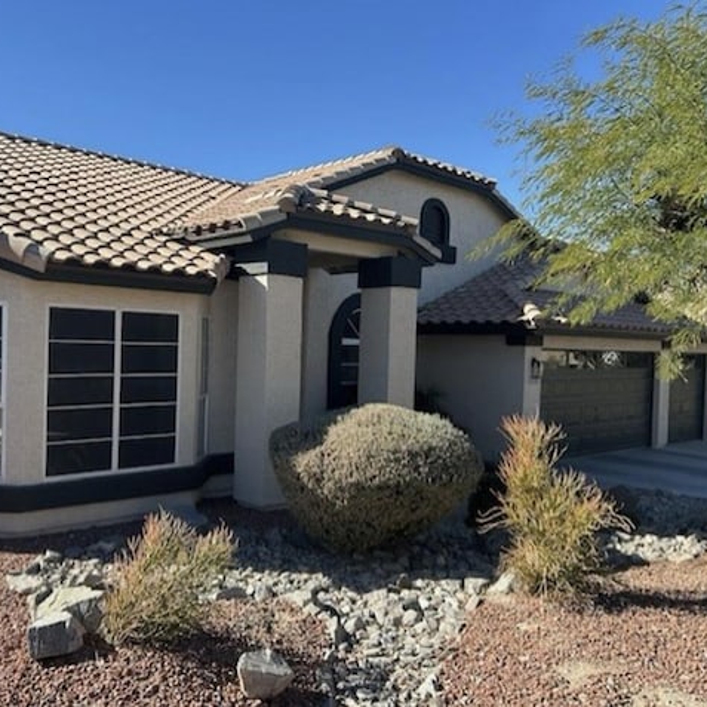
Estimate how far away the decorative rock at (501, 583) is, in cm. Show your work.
Edge pixels: (511, 573), (488, 595)
Actual span ≈ 37.5 cm
Span in pixels = sqrt((511 - 488)^2 + (595 - 573)^2) = 32 px
Focal length ≈ 680 px
Depth = focal length * actual span / span in pixels = 680 * 37.5 / 32 = 796.9 cm
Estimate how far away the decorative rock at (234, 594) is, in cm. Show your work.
Edge pixels: (215, 594), (247, 593)
Actual span ≈ 35.6 cm
Span in pixels = sqrt((247 - 215)^2 + (594 - 593)^2) = 32 px
Depth = focal length * actual span / span in pixels = 680 * 35.6 / 32 = 756.5 cm
